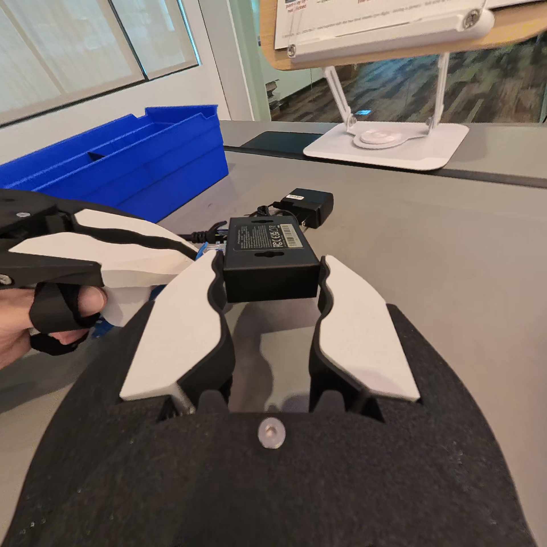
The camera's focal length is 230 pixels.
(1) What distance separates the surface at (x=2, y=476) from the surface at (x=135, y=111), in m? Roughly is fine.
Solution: 3.13 meters
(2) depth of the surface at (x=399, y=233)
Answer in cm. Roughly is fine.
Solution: 24 centimeters
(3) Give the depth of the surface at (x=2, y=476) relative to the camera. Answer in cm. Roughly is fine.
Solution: 15 centimeters
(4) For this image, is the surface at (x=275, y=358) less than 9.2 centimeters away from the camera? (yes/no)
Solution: no
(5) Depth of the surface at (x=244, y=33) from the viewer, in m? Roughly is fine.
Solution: 2.69 meters
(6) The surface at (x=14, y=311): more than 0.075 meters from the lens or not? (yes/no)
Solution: yes
